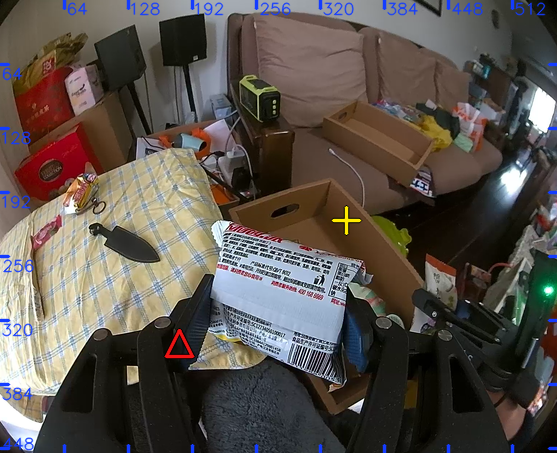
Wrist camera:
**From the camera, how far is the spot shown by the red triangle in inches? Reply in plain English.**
Estimated at 2.5 inches.

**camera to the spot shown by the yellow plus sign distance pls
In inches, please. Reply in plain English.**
18.6 inches from the camera.

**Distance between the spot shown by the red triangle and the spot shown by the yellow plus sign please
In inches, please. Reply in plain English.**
About 17.7 inches apart.

